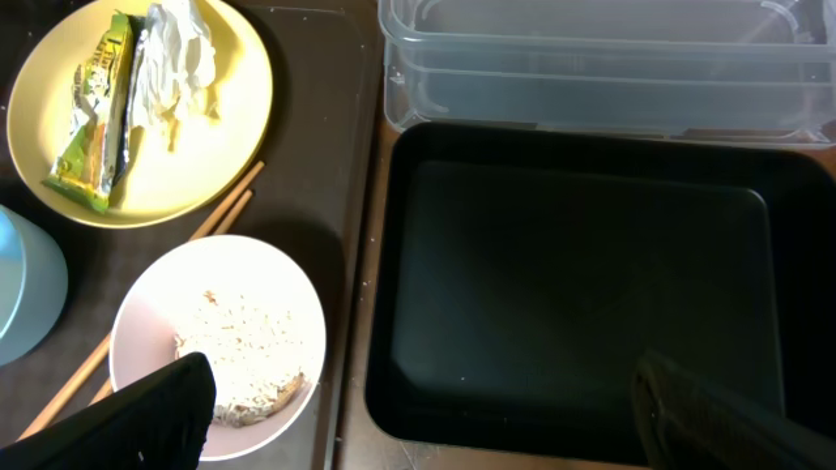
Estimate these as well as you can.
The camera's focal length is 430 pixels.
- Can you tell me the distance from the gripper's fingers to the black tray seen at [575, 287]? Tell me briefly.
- I'd put it at 0.214 meters.
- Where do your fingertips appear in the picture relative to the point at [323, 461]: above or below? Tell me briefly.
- The fingertips appear above the point at [323, 461] in the picture.
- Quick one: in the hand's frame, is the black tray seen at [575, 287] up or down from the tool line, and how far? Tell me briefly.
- Shift 0.078 meters down.
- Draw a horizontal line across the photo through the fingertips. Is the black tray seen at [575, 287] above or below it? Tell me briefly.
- In the photo, the black tray seen at [575, 287] is above the fingertips.
